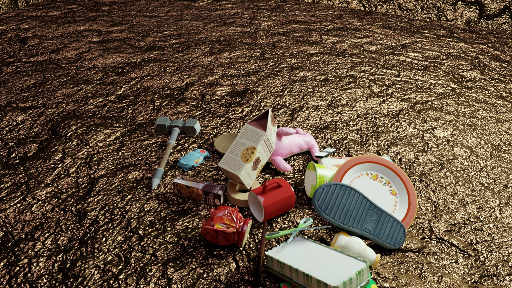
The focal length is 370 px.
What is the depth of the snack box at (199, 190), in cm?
99.2
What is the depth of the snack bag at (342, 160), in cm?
111.2
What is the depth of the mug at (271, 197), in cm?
94.3
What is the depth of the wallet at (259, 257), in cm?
79.6
